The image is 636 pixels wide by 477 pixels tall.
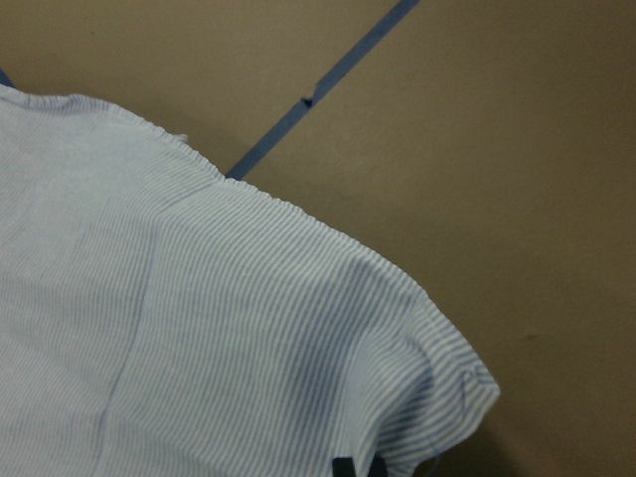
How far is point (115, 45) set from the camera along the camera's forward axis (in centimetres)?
32.3

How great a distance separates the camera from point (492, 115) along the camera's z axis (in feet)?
0.720

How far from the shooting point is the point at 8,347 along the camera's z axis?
238 millimetres

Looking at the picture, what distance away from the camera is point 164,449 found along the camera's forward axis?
195mm

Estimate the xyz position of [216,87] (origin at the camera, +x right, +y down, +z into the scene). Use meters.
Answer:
(-0.063, -0.091, 0.280)

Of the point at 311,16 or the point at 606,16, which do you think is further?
the point at 311,16

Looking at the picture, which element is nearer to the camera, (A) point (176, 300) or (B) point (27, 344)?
(A) point (176, 300)

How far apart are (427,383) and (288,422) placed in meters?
0.060

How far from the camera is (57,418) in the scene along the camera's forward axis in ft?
0.711

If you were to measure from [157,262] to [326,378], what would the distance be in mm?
97

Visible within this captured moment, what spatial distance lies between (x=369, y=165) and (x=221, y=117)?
3.86 inches

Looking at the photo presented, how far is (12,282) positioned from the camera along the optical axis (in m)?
0.240

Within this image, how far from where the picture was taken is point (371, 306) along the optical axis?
0.598 feet

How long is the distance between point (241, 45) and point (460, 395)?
0.236 metres

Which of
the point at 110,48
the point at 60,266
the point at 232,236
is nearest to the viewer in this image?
the point at 232,236

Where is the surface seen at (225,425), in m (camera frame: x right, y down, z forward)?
(-0.039, 0.078, 0.190)

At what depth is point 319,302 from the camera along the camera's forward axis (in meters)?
0.185

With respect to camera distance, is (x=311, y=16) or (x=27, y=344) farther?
(x=311, y=16)

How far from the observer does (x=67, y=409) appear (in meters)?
0.216

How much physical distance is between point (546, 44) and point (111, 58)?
0.274 meters

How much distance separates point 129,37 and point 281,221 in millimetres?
209

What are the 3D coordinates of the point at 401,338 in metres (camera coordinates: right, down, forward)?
(0.031, 0.038, 0.172)

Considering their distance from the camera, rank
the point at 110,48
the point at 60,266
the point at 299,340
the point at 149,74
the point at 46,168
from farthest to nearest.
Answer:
1. the point at 110,48
2. the point at 149,74
3. the point at 46,168
4. the point at 60,266
5. the point at 299,340
